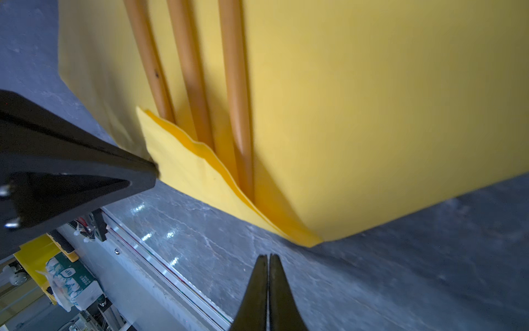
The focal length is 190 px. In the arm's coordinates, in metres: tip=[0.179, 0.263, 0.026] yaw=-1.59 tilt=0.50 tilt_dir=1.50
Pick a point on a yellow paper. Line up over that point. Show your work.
Yellow paper: pixel (390, 95)
Spot straight below the gripper: (278, 242)
Offset right in the picture ≈ 0.037 m
Offset up in the picture ≈ 0.078 m
Picture right, in the arm's axes = (cos(yaw), sin(yaw)) = (cos(-1.59), sin(-1.59)) = (-0.019, -1.000)
Picture up, in the arm's axes = (-sin(yaw), cos(yaw)) = (1.000, -0.019)
Move = offset right × picture right + offset up × picture up = 0.037 × (-0.019, -1.000) + 0.078 × (1.000, -0.019) = (0.077, -0.038) m
Goal = tip + move = (0.179, 0.263) + (0.077, -0.038) = (0.256, 0.225) m
Length of the move = √(0.077² + (-0.038)²) = 0.086 m
Already lined up (within 0.02 m)? 0.086 ≥ 0.02, so no
